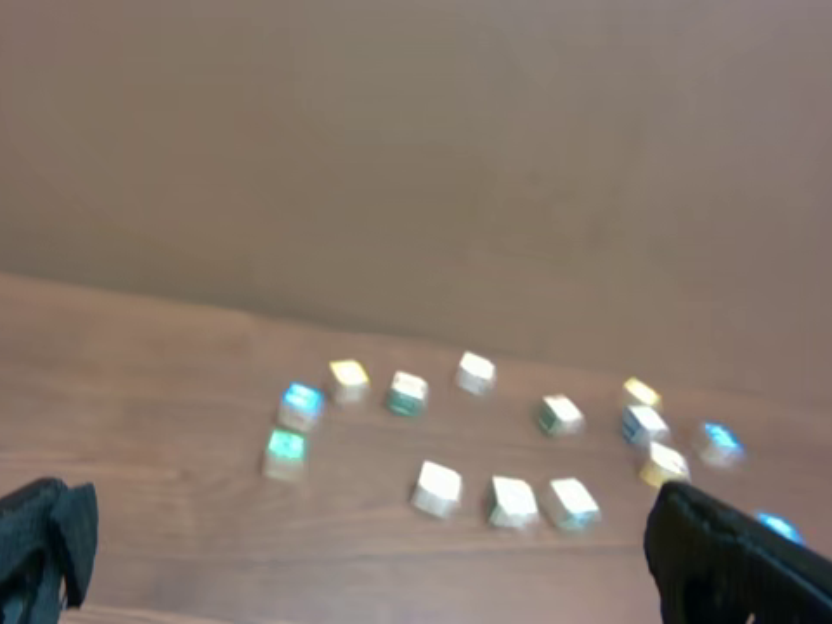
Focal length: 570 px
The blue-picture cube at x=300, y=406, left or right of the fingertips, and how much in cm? 4.4 to the left
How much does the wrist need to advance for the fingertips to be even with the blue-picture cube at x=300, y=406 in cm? 37.5
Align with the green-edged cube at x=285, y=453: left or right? left
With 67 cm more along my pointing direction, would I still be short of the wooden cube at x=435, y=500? no
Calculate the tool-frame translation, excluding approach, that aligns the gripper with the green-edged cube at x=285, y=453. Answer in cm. 5.3 to the left / 25.2 down
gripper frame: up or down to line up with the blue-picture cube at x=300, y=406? down
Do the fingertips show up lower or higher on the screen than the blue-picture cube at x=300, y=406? lower
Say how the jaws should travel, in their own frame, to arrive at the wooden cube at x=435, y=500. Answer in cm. 7.8 to the right / 28.9 down / 29.8 forward
